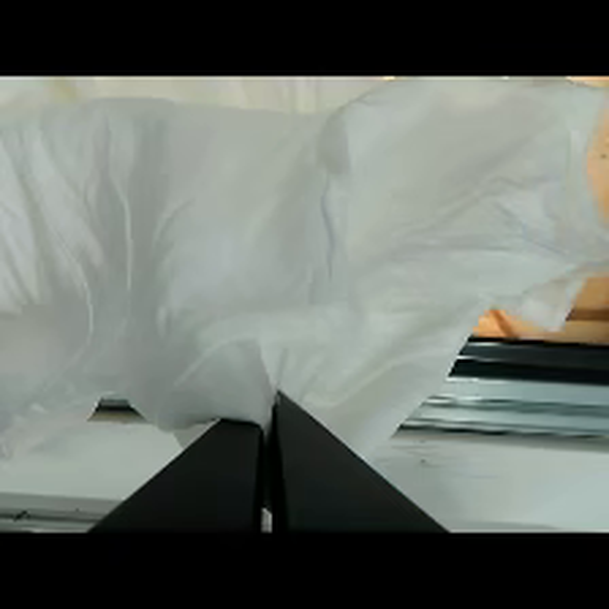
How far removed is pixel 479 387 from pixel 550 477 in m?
0.085

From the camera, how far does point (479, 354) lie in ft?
1.348

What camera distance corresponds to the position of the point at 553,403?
42.0 cm

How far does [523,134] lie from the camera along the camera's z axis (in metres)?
0.347

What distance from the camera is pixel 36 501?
18.28 inches

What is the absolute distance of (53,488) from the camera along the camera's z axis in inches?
18.13

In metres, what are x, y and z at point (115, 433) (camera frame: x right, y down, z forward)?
(-0.105, 0.070, 0.442)

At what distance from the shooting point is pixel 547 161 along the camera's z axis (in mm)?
350

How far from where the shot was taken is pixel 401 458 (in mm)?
434

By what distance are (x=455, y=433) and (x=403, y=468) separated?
0.043 m

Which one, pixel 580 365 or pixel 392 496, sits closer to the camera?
pixel 392 496

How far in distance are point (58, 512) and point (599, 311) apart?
400 mm

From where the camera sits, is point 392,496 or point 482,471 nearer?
point 392,496

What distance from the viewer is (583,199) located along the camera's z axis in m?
0.360

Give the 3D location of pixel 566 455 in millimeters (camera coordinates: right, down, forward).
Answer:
(208, 82, 430)

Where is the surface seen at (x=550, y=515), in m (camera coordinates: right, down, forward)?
(0.202, 0.127, 0.441)

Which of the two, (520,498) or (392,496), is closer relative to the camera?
(392,496)

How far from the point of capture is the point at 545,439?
42.7 centimetres

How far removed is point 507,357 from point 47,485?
33.7 centimetres

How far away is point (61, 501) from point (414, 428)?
26.2 centimetres

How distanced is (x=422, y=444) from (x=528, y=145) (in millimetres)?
202
